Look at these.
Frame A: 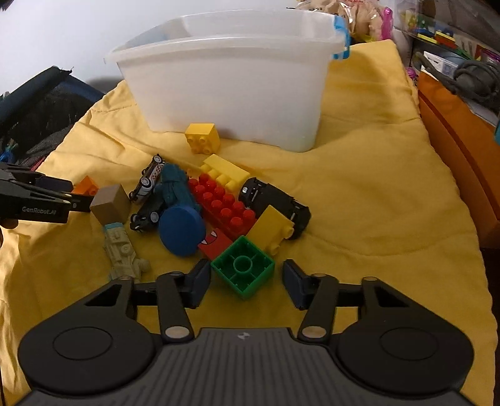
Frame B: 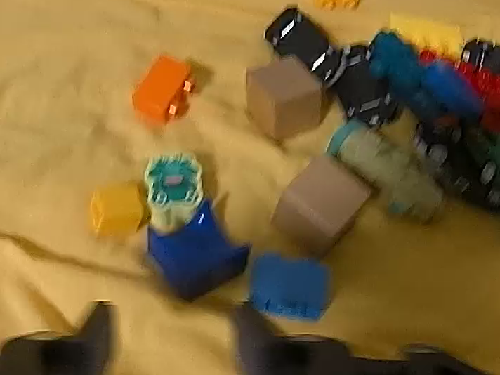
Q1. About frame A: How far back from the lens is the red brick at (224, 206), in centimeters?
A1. 18.9 cm.

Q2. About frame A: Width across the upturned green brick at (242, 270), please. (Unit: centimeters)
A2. The upturned green brick at (242, 270): about 3.5 cm.

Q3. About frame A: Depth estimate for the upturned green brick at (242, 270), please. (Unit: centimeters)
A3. It's roughly 15.9 cm from the lens.

